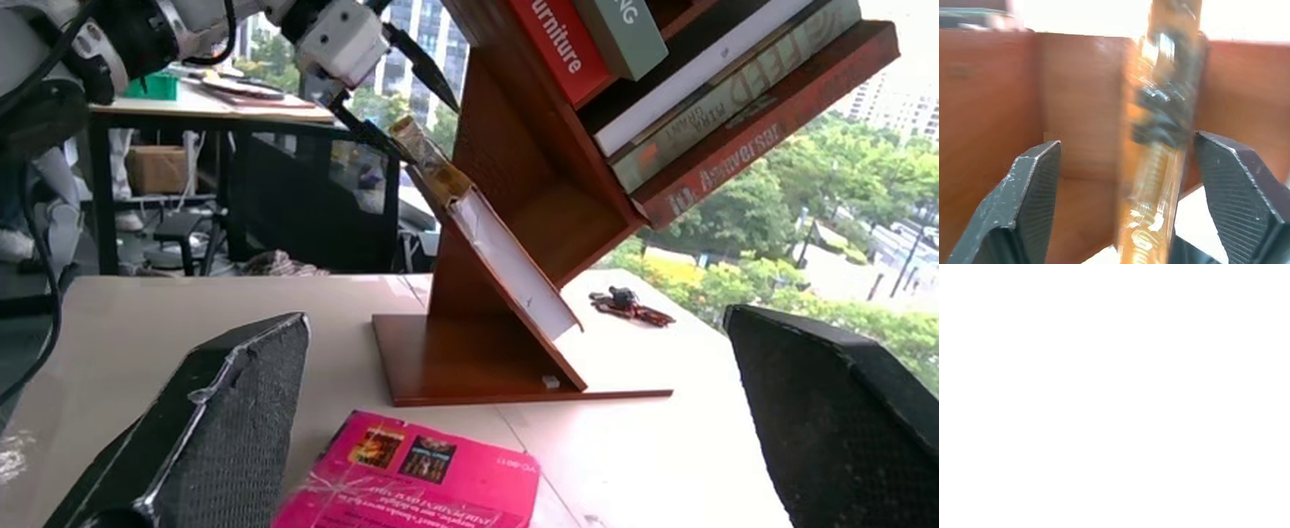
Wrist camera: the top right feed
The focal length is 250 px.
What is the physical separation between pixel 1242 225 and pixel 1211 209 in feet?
0.073

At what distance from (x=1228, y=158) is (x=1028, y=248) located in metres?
0.065

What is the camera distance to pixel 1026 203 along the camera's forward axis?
0.066 metres

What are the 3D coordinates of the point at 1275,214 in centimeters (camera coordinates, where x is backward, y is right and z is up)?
(-6.0, 3.8, -2.0)

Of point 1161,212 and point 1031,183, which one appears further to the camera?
point 1161,212

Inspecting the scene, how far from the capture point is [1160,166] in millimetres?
95

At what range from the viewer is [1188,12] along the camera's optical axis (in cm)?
8.6

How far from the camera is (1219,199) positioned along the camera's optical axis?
0.085m

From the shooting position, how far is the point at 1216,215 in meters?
0.088

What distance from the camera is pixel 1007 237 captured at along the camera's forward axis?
0.060 m

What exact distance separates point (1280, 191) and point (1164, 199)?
4.1 cm

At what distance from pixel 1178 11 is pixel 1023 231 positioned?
8.4 cm

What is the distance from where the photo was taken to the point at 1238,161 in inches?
2.93

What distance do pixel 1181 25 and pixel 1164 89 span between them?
0.022 m

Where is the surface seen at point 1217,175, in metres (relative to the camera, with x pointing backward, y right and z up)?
(-0.087, 0.035, -0.015)

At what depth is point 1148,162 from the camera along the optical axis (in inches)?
3.77

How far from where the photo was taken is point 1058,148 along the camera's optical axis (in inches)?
4.07

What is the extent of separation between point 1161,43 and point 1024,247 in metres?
0.076

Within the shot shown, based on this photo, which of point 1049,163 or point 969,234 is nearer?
point 969,234

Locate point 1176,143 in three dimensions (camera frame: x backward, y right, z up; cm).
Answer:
(-9.1, 2.2, -0.4)
